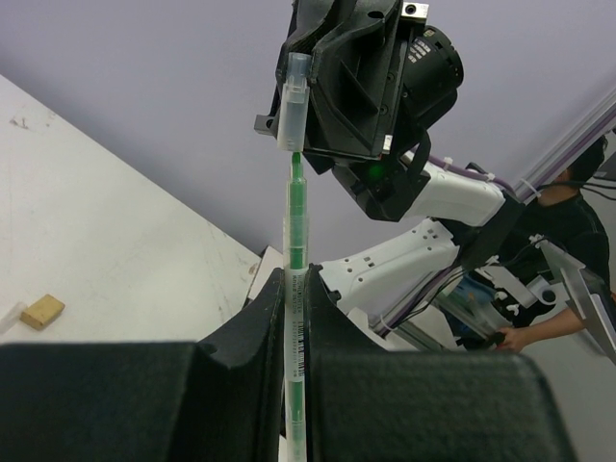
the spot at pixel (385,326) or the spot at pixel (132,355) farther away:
spot at pixel (385,326)
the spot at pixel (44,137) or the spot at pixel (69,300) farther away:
spot at pixel (44,137)
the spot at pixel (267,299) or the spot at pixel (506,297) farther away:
spot at pixel (506,297)
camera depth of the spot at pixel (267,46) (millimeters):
640
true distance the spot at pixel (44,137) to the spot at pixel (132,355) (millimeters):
707
